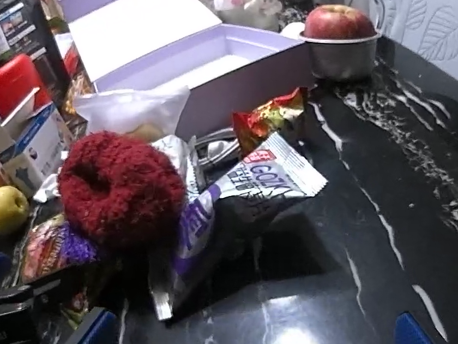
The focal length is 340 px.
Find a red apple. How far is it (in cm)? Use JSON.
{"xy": [335, 21], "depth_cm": 30.1}
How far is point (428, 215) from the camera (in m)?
0.204
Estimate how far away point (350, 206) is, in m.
0.226
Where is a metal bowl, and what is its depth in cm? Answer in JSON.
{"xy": [341, 60], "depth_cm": 32.3}
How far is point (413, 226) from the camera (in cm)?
20.1
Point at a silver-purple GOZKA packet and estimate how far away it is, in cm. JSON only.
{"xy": [274, 176], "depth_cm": 19.1}
